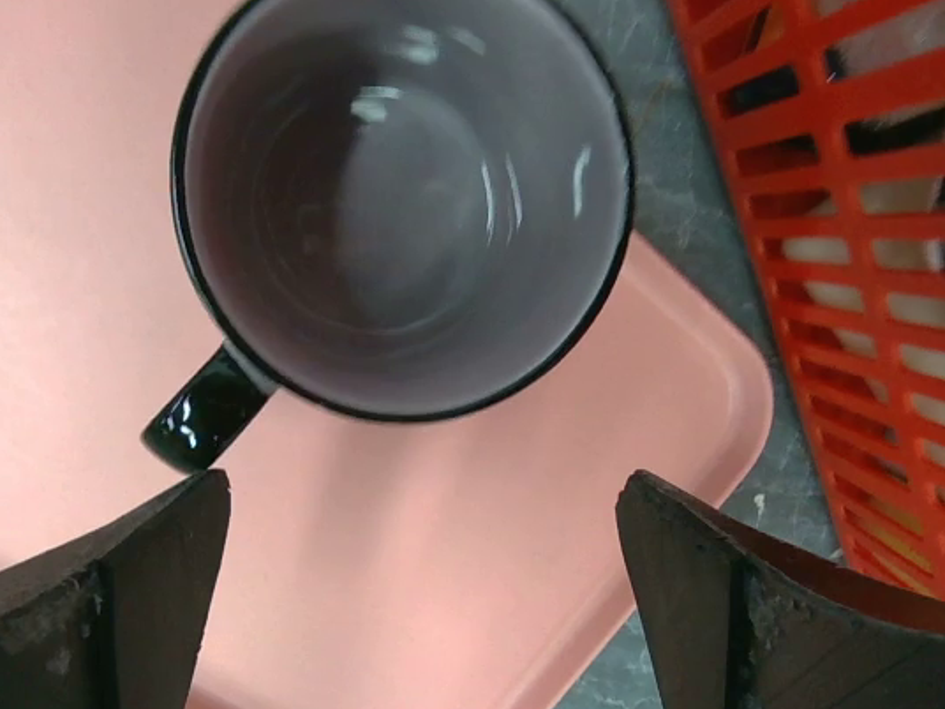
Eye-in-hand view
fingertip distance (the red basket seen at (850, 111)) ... 13.1 centimetres
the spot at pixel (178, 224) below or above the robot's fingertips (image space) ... above
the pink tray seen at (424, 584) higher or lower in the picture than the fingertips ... lower
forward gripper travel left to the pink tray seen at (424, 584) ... 2.5 centimetres
